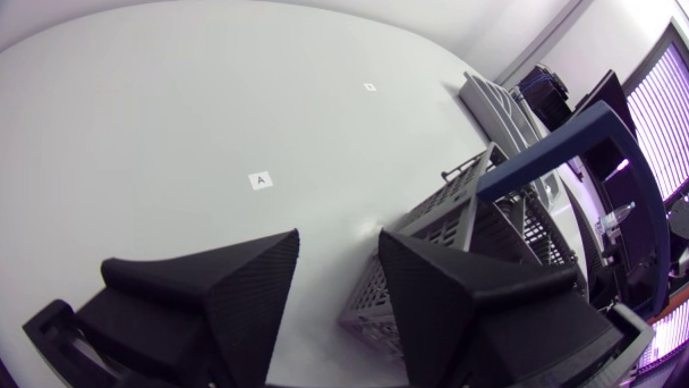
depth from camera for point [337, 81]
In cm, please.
32.6 cm

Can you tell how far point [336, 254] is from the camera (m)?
0.208 m

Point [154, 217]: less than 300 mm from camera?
yes

